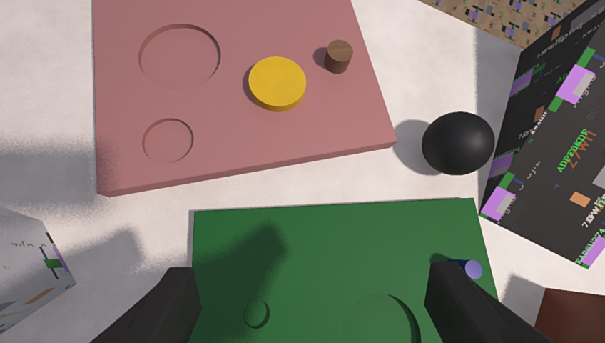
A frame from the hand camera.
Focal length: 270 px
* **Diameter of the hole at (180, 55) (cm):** 5.1
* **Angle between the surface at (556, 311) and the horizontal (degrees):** 90
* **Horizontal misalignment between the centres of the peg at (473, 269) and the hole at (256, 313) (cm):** 11.5
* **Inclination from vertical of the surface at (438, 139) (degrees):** 26
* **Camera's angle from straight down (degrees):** 18
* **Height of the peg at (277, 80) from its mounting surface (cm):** 0.7
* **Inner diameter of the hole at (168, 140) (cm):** 2.9
